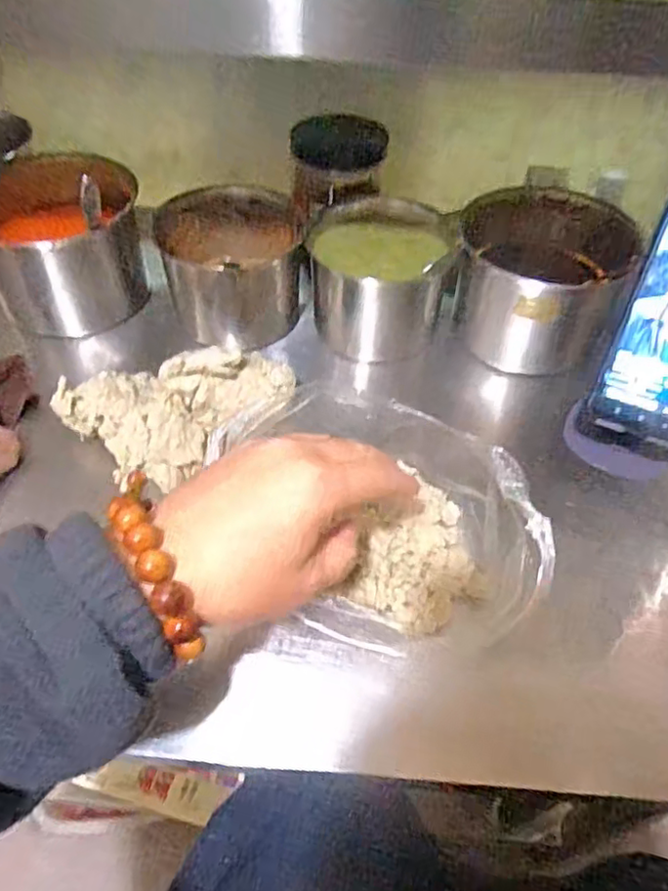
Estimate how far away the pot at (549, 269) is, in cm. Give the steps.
Edges: (549, 187), (549, 376)
Physical size ≈ 17.8 cm
Apparent size = 376 - 187 = 189 px
Focal length ≈ 620 px
Distance from the camera = focal length × physical size / apparent size = 620 × 17.8 / 189 = 58.4 cm
